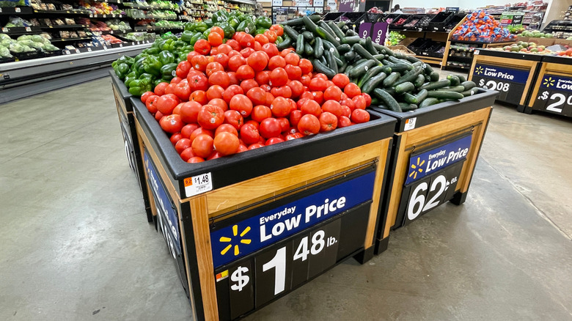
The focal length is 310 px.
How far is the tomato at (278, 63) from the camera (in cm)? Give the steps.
Edge pixels: (268, 64), (285, 64)
True span: about 9.1 cm
Apparent span = 285 - 268 = 17 px
Distance = focal length * true span / apparent span = 310 * 9.1 / 17 = 165.9 cm
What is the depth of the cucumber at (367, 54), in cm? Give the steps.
Edge pixels: (354, 43), (378, 64)
True span: about 22.2 cm
Apparent span = sqrt((378 - 354)^2 + (64 - 43)^2) = 32 px
Distance = focal length * true span / apparent span = 310 * 22.2 / 32 = 215.1 cm
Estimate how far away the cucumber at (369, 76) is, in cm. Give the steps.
Edge pixels: (357, 85), (383, 65)
True span: about 20.1 cm
Apparent span = sqrt((383 - 357)^2 + (85 - 65)^2) = 33 px
Distance = focal length * true span / apparent span = 310 * 20.1 / 33 = 188.8 cm
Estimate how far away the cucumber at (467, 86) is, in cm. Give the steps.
Edge pixels: (463, 90), (476, 84)
True span: about 10.3 cm
Apparent span = sqrt((476 - 463)^2 + (90 - 84)^2) = 14 px
Distance = focal length * true span / apparent span = 310 * 10.3 / 14 = 228.1 cm
